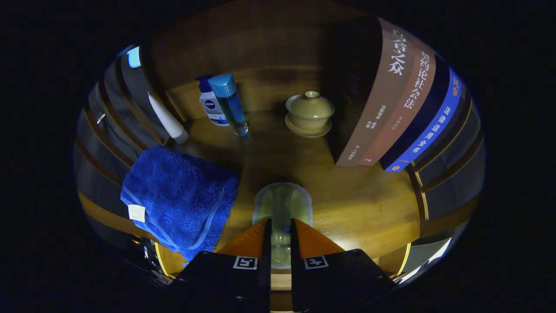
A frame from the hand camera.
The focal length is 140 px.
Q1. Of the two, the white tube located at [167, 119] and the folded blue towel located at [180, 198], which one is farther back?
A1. The white tube

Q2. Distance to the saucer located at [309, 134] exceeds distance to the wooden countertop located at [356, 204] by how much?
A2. 5.6 cm

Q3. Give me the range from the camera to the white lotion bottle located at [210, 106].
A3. 22.6 cm

